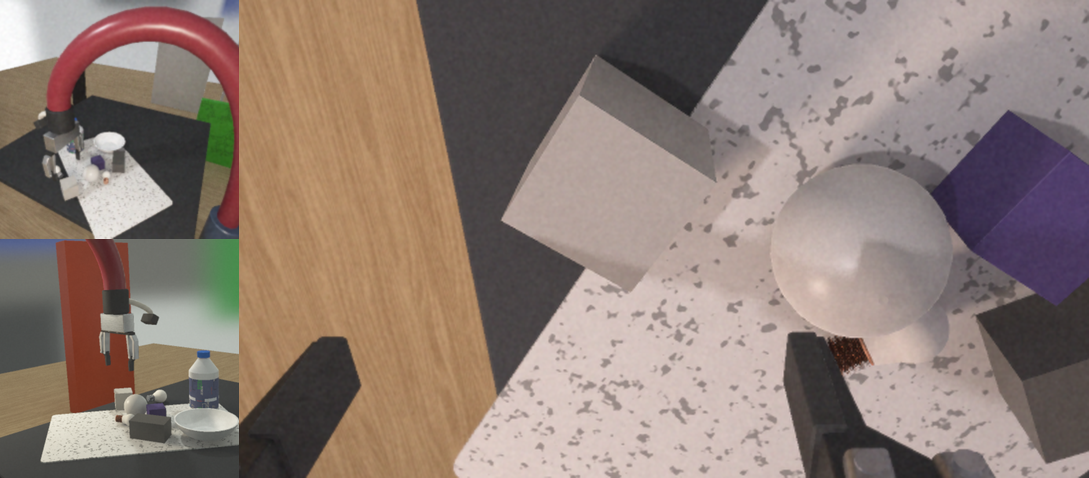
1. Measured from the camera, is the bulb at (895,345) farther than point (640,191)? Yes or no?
Yes
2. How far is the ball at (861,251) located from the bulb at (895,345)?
Straight line: 69 mm.
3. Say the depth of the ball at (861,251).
184 mm.
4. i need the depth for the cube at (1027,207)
191 mm from the camera.
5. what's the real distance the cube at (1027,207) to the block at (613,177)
approx 123 mm
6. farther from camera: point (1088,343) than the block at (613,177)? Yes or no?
Yes
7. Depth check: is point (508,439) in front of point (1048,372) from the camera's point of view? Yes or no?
No
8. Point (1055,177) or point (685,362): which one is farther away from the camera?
I think point (685,362).
